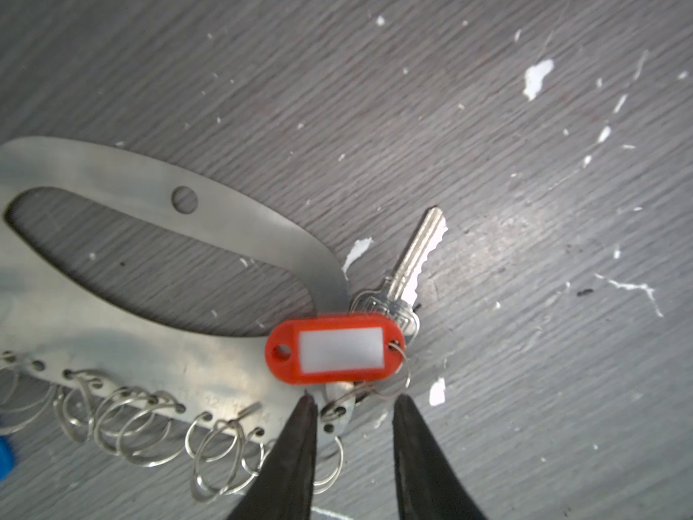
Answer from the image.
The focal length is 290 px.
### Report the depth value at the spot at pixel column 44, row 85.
0.086 m

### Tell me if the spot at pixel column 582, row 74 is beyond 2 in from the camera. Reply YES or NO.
YES

